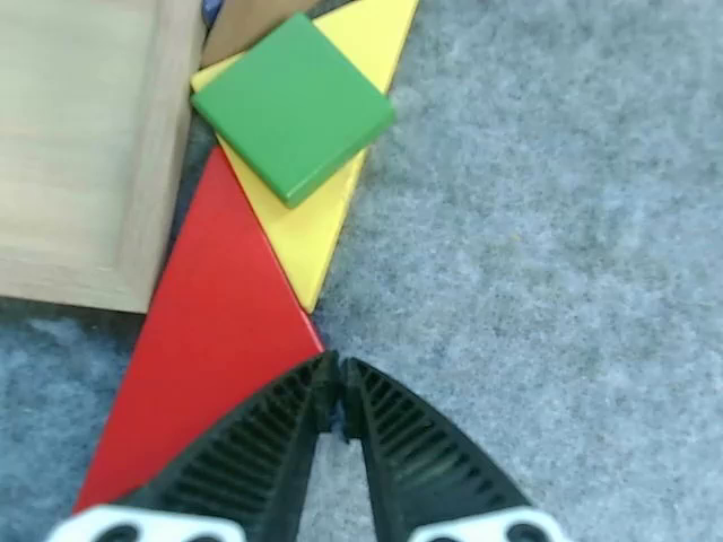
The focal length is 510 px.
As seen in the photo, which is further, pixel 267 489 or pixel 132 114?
pixel 132 114

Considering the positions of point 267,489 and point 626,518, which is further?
point 626,518

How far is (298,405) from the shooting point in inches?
4.18

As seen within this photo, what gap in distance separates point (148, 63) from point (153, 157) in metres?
0.03

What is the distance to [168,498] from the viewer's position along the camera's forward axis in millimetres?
79

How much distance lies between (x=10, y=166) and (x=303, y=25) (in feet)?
0.27

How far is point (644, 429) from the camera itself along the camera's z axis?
13.5 cm

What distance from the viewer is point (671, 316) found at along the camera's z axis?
0.455ft

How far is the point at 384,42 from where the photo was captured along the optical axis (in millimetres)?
135

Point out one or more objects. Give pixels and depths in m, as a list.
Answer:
- green square (293, 104): 0.119 m
- yellow triangle (306, 243): 0.124 m

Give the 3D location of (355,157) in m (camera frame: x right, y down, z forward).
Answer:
(-0.005, -0.028, 0.127)

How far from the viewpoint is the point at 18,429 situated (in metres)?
0.12

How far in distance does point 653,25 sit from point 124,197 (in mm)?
155

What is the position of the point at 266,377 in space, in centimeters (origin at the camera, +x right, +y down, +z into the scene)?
(-2.5, 2.5, 11.9)

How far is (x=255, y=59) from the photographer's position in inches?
4.77

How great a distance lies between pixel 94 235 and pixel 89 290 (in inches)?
0.58

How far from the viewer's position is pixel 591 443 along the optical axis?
0.13 meters

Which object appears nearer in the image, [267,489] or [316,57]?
[267,489]
